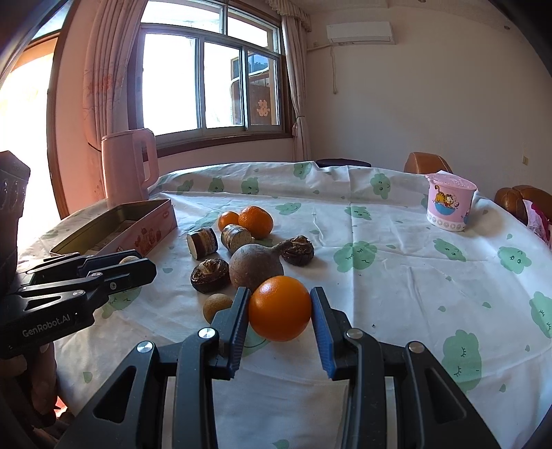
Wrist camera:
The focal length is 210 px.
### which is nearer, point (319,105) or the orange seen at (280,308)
orange seen at (280,308)

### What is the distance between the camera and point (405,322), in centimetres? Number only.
14.0

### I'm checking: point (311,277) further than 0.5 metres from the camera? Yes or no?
No.

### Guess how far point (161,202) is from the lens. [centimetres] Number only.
33.1

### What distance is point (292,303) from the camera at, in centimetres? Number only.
10.3

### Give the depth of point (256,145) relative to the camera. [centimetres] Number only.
186.4

